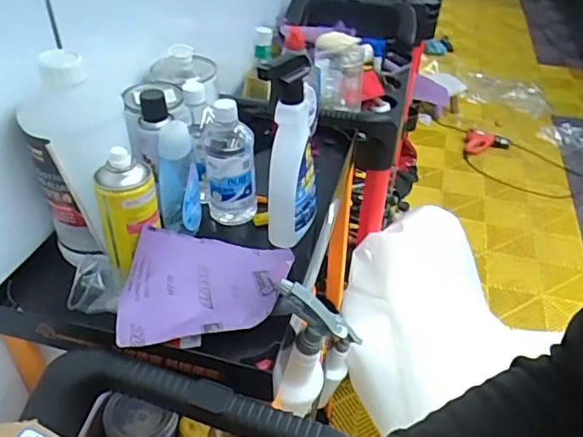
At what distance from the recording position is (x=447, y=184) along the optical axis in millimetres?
2340

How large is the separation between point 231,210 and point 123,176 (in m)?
0.204

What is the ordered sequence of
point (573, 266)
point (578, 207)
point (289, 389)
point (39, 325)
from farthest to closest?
point (578, 207) > point (573, 266) > point (289, 389) > point (39, 325)

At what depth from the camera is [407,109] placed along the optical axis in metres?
1.817

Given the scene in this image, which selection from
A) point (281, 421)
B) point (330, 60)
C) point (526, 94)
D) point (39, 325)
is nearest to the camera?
point (281, 421)

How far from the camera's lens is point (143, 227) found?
1.925 feet

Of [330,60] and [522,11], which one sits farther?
[522,11]

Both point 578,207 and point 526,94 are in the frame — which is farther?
point 526,94

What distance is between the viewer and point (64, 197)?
598 millimetres

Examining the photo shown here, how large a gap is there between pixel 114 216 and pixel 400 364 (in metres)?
0.838

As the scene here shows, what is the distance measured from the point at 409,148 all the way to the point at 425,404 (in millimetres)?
1140

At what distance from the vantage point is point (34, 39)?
615 millimetres

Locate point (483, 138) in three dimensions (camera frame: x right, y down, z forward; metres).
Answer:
(0.908, -0.380, 2.506)

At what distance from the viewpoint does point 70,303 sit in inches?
23.74

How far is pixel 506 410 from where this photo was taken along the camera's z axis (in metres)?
0.344

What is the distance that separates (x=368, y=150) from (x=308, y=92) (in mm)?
298

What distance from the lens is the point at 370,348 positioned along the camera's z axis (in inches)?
44.91

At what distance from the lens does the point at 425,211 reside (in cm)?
133.4

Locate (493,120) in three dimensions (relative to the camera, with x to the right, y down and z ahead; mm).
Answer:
(986, -479, 2583)

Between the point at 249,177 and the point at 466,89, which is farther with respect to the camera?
the point at 466,89

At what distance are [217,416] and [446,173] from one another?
2056mm

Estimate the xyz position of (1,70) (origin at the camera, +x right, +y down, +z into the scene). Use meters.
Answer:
(-0.336, -0.170, 0.612)

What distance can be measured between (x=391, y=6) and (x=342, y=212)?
0.510m
